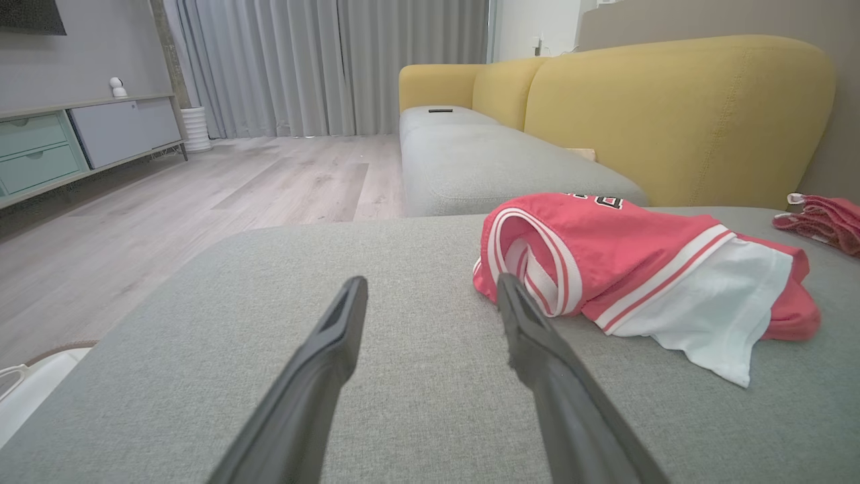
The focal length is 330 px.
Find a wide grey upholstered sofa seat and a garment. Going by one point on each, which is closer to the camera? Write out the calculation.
Wide grey upholstered sofa seat: at (476, 163), depth ≈ 87.8 cm
Garment: at (676, 281), depth ≈ 24.9 cm
Comparison: 24.9 < 87.8
Closer to the camera: garment
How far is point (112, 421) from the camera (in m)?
0.219
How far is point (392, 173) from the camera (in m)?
2.206
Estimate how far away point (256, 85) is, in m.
3.354
